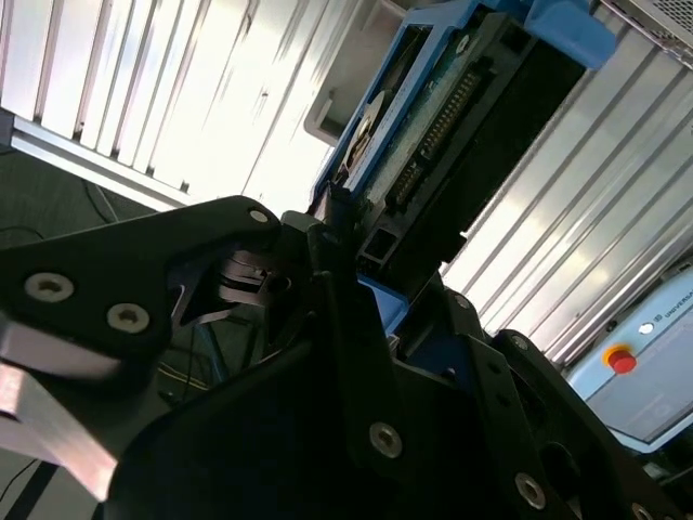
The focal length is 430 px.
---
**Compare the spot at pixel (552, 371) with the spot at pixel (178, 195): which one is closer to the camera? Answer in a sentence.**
Looking at the spot at pixel (552, 371) and the spot at pixel (178, 195), what sits nearer the lens is the spot at pixel (552, 371).

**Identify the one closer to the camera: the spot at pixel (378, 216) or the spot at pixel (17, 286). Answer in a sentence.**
The nearer to the camera, of the spot at pixel (378, 216) and the spot at pixel (17, 286), is the spot at pixel (17, 286).

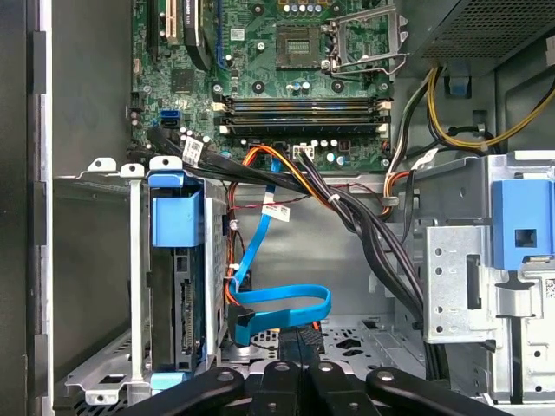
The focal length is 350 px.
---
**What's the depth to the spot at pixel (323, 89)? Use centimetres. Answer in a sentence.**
From the viewpoint of this photo, the spot at pixel (323, 89) is 32.5 centimetres away.

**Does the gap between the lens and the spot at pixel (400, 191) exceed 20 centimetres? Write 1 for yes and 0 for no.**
1

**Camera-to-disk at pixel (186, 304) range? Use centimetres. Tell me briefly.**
The disk at pixel (186, 304) sits 18.7 centimetres from the camera.

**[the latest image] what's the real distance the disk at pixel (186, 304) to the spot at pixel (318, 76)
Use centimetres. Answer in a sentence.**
distance from the disk at pixel (186, 304) to the spot at pixel (318, 76) is roughly 24.4 centimetres

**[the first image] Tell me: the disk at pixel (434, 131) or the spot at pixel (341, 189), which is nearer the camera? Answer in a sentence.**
Of the disk at pixel (434, 131) and the spot at pixel (341, 189), nearest the camera position is the disk at pixel (434, 131).

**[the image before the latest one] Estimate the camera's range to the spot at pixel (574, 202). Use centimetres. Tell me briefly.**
The spot at pixel (574, 202) sits 48.9 centimetres from the camera.

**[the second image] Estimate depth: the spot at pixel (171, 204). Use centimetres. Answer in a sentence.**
The distance between the lens and the spot at pixel (171, 204) is 18.2 centimetres.

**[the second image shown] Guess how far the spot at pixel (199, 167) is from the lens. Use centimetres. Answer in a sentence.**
The distance between the lens and the spot at pixel (199, 167) is 26.1 centimetres.

